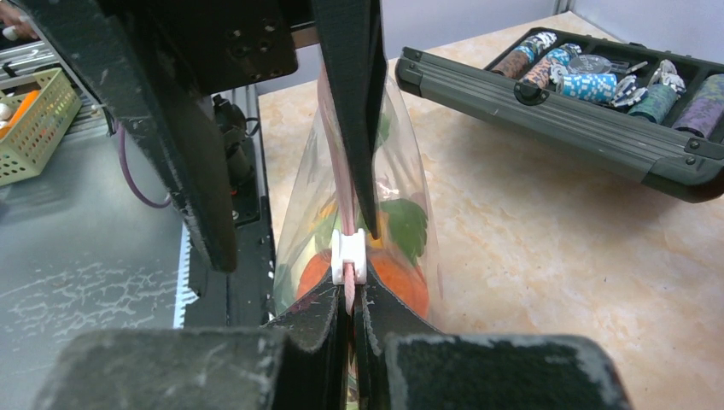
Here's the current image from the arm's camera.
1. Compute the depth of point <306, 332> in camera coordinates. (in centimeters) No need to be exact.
7
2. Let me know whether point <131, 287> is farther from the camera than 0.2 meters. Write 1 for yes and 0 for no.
1
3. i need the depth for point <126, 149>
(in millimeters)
701
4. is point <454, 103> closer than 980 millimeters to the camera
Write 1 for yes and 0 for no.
1
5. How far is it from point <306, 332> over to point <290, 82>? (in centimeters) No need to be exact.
82
